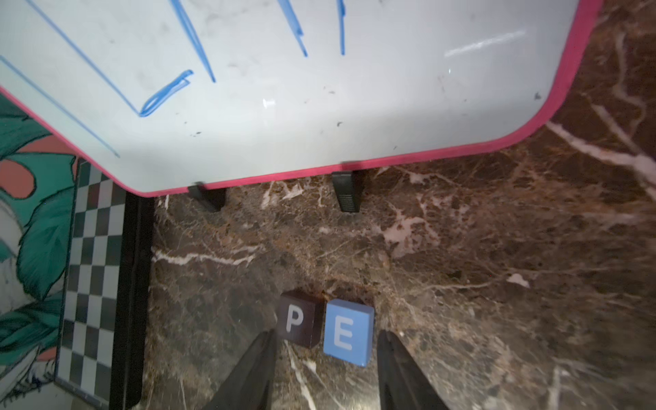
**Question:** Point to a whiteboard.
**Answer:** (320,106)

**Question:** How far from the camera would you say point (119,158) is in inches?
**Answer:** Depth: 8 inches.

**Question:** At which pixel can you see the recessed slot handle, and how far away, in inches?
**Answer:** No recessed slot handle in view, so I can't say.

